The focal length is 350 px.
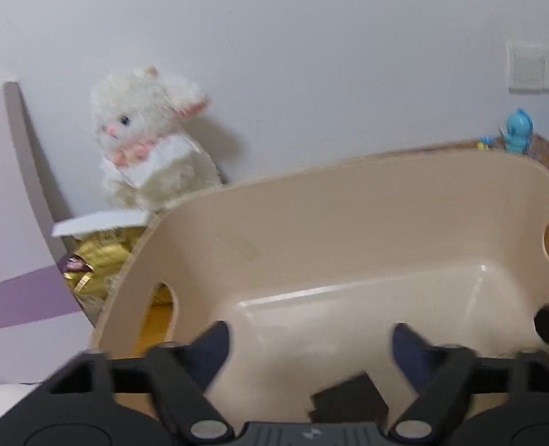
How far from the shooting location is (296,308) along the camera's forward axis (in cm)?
30.3

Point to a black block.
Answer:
[351,399]

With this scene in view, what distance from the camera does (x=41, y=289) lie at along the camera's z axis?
1.603 feet

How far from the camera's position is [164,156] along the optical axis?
0.382 meters

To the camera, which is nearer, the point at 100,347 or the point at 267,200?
the point at 100,347

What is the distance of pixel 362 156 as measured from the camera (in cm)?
54.3

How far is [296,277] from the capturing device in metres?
0.310

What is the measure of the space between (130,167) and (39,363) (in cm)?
51.1

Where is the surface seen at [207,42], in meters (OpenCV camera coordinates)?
(-0.098, -0.250, 0.432)

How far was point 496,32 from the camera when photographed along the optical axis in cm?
42.7

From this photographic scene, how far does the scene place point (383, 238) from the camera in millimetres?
287

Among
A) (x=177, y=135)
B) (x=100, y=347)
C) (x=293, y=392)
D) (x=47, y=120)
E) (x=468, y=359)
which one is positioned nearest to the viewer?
(x=468, y=359)

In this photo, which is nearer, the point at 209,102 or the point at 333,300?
the point at 333,300

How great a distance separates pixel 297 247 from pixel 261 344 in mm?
89

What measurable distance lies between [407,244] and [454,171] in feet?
0.252

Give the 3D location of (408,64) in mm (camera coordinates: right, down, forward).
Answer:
(196, -246, 464)

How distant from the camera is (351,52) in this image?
45.3 centimetres

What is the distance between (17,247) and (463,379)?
609mm
